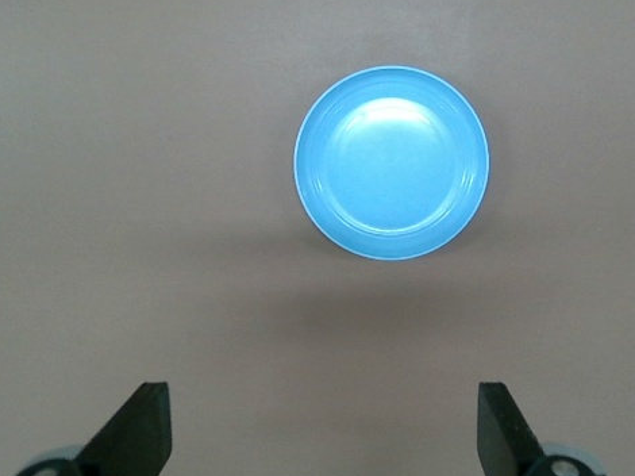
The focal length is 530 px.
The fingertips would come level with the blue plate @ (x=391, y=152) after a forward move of 39.1 centimetres.
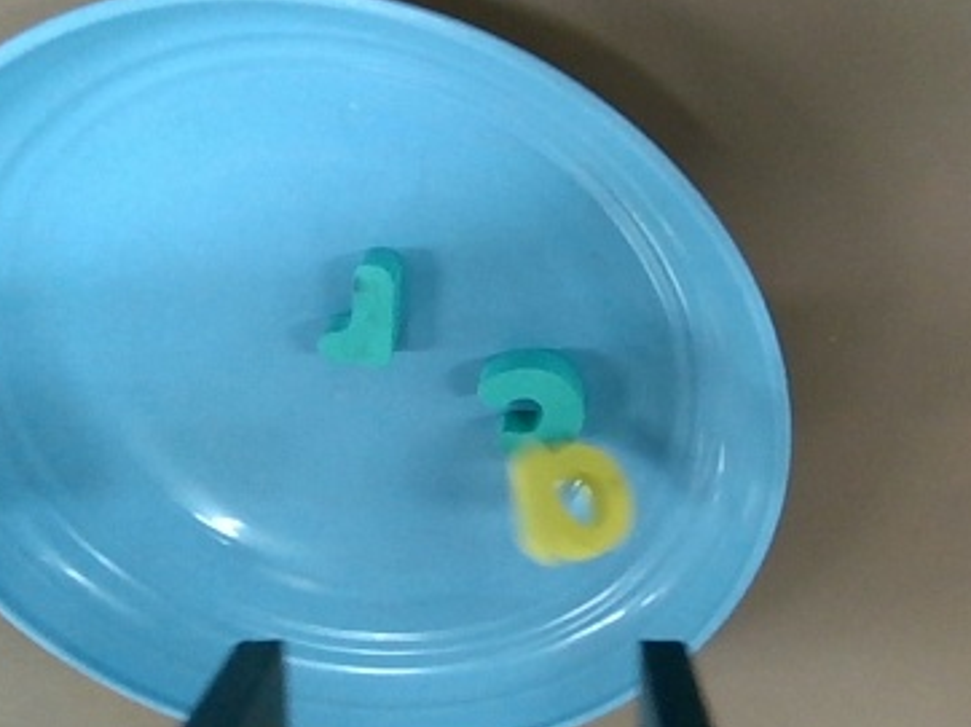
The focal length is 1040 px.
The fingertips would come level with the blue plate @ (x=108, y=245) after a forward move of 6.2 centimetres.
